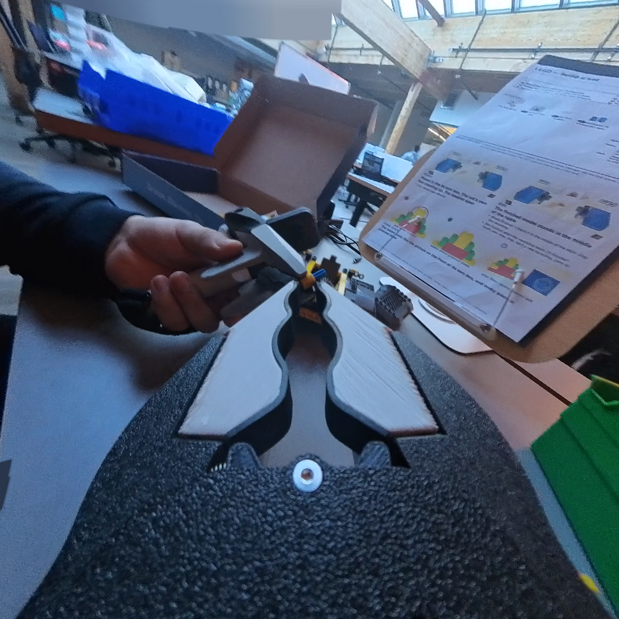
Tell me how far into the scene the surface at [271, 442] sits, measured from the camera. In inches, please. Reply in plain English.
That's 3 inches.
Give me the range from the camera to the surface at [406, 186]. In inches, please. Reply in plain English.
Its depth is about 18 inches.
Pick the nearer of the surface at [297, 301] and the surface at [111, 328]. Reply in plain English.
The surface at [297, 301] is nearer the lens.
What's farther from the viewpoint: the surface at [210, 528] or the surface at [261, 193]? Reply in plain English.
The surface at [261, 193] is the more distant one.
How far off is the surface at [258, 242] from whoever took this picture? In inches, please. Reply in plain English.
It's roughly 7 inches from the lens.
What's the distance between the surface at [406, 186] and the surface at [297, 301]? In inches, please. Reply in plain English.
Straight line: 17 inches.
